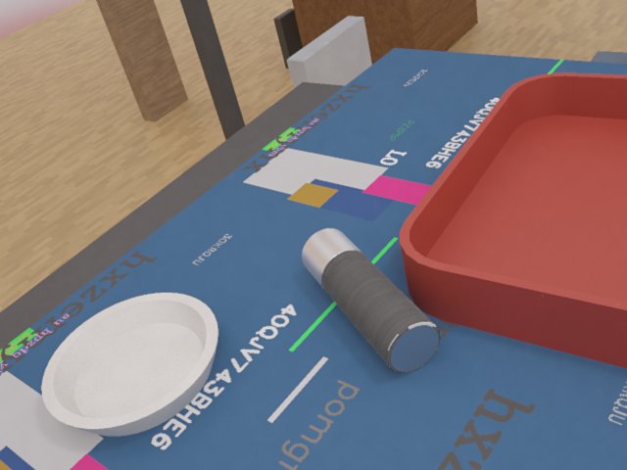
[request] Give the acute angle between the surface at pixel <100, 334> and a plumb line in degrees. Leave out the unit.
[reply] 26
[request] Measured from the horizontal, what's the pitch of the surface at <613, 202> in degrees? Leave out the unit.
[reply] 0
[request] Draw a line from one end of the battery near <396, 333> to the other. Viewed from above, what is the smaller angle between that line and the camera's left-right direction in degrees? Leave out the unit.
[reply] 64
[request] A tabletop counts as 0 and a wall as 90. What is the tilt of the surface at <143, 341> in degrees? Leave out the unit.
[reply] 0
